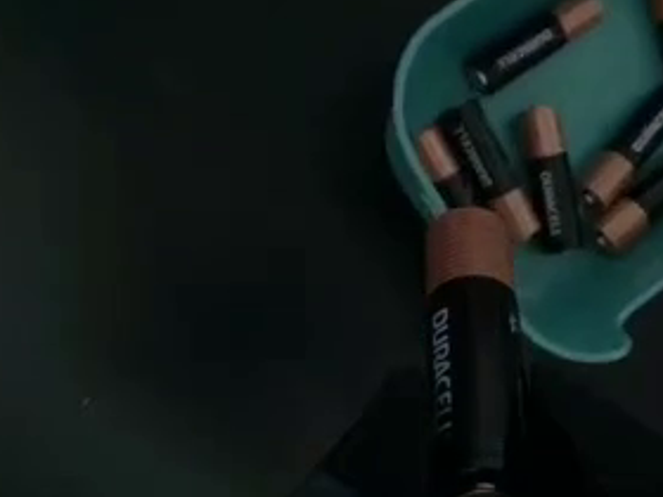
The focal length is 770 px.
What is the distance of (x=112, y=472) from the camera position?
9.72 inches

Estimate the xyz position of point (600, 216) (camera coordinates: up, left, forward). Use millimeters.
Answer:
(11, -92, 258)

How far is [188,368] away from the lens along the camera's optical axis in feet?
0.82

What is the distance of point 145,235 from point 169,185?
0.057 ft

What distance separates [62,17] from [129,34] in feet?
0.07

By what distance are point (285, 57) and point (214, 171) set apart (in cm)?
4.4

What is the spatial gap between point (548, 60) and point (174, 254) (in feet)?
0.47

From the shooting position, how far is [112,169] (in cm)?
24.9

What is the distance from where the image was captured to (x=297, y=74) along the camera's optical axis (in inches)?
10.11

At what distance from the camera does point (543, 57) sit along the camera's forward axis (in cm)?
25.6

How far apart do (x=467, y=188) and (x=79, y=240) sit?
0.407ft

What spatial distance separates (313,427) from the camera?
255 millimetres

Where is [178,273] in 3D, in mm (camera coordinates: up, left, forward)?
(-8, 48, 251)

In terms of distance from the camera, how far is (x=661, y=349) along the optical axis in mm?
272

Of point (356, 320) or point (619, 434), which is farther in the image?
point (356, 320)

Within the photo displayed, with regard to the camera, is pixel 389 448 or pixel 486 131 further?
pixel 486 131

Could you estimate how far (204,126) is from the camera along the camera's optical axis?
0.25 metres

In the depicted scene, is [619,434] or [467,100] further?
[467,100]

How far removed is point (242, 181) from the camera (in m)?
0.25

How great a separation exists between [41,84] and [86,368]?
0.09 m

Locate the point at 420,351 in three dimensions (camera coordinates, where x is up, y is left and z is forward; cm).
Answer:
(-3.5, -3.1, 26.1)
